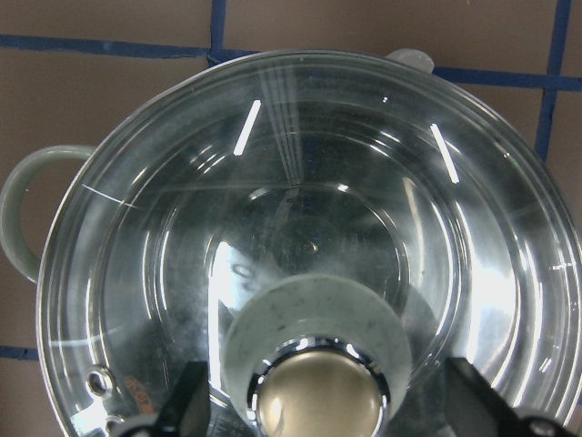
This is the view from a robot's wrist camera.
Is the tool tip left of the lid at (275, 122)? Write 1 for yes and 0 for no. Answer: 0
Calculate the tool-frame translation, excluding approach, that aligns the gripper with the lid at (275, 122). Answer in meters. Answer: You'd move 0.020 meters left and 0.101 meters up.
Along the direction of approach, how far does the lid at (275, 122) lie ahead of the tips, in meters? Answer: Around 0.052 meters to go.
